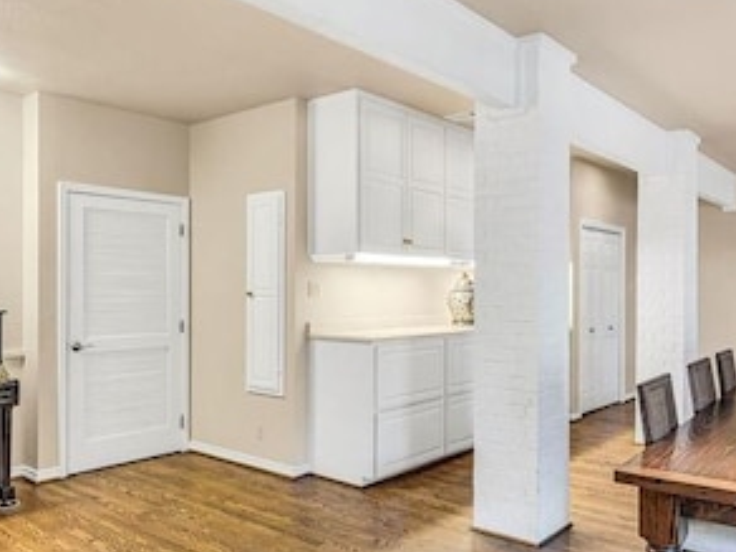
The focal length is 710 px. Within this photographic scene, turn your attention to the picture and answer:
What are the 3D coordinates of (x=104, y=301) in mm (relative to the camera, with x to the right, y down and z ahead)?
(-1811, 184, 4996)

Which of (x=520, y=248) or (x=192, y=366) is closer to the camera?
(x=520, y=248)

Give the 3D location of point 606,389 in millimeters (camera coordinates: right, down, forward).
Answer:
(2546, 1216, 7364)

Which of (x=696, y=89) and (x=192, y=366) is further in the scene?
(x=192, y=366)

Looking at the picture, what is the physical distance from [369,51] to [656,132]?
10.9 feet

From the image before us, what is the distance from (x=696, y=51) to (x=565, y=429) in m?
2.12

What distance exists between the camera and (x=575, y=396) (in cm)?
672

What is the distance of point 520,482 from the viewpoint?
11.3 feet

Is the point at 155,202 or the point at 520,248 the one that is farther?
the point at 155,202

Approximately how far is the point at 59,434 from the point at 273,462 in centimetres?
141

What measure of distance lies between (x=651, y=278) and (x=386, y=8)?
3743mm

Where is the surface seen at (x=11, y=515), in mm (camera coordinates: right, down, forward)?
(-1996, 1354, 4033)

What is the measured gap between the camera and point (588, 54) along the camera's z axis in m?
3.77

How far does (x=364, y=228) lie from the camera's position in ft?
15.2

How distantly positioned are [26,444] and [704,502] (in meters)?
4.34

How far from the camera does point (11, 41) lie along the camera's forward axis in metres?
3.75

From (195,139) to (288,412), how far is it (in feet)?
7.31

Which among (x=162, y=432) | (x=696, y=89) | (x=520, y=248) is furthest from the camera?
(x=162, y=432)

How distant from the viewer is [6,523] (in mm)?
3908

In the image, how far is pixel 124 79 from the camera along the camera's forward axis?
14.3 ft

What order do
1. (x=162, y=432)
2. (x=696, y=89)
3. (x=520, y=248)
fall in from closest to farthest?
(x=520, y=248) < (x=696, y=89) < (x=162, y=432)

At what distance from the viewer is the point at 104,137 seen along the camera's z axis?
198 inches

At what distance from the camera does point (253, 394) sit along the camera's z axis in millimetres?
4970
